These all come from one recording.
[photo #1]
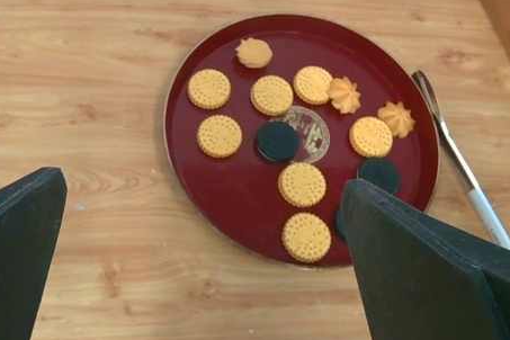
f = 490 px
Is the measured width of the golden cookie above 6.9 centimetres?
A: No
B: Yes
A: No
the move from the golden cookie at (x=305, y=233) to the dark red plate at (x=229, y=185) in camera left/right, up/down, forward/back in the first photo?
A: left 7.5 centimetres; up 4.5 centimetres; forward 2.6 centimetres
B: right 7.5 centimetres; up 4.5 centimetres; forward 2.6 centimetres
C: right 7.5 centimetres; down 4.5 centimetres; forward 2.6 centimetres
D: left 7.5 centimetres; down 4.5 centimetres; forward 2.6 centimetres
A: left 7.5 centimetres; up 4.5 centimetres; forward 2.6 centimetres
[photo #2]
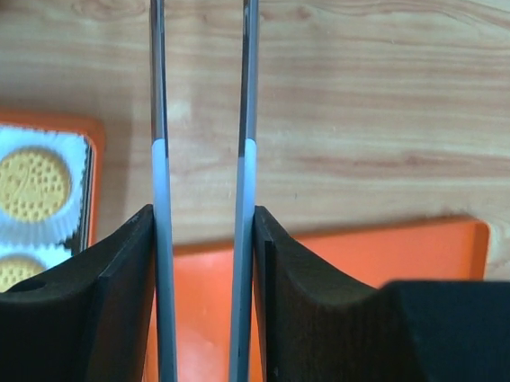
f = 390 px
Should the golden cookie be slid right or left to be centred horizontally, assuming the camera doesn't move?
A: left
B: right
B: right
